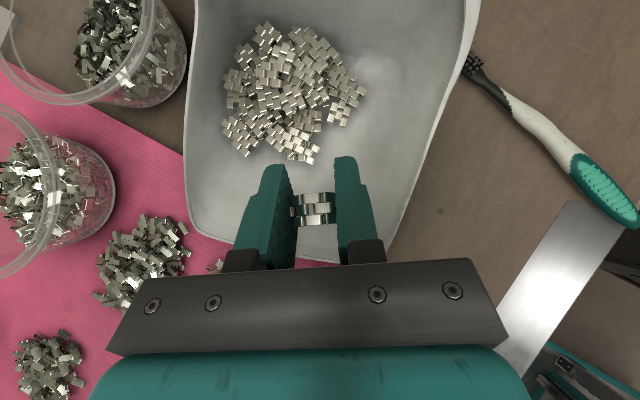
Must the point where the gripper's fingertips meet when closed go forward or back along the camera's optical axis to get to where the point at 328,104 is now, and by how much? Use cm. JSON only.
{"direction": "forward", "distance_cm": 5.7}

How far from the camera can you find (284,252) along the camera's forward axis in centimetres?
10.4

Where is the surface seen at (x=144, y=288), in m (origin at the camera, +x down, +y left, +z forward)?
(0.026, 0.052, 0.071)

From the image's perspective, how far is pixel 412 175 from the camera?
0.16m

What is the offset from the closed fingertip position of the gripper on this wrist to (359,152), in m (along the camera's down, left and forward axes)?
(-0.031, -0.034, 0.060)

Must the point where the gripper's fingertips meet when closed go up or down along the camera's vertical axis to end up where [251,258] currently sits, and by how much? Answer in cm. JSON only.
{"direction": "down", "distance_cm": 2.6}

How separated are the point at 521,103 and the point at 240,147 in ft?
0.68

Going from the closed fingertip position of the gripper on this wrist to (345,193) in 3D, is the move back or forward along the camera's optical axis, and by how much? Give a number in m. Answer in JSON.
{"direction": "back", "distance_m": 0.035}

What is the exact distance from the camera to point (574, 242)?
0.18m

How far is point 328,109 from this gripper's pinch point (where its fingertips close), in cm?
9.1

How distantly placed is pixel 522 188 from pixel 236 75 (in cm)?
23.1

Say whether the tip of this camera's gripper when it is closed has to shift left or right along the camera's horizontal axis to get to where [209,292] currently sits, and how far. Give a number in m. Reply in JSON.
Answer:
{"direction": "left", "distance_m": 0.028}

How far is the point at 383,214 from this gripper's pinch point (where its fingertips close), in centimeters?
7.4

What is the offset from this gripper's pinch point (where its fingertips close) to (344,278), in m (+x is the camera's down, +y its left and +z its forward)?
(0.027, -0.009, -0.067)

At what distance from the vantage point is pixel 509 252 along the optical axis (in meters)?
0.18

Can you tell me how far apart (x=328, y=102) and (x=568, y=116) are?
176 mm

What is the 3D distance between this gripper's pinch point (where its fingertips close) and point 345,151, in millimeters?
73

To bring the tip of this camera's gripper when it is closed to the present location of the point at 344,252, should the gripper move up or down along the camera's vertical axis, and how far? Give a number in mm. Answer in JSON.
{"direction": "down", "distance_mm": 24}

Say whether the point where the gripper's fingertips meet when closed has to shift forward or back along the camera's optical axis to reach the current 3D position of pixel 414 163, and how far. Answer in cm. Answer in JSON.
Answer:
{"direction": "forward", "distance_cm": 3.0}

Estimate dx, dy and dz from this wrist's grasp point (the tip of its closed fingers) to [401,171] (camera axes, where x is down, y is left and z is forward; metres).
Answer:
(-0.014, -0.061, 0.042)
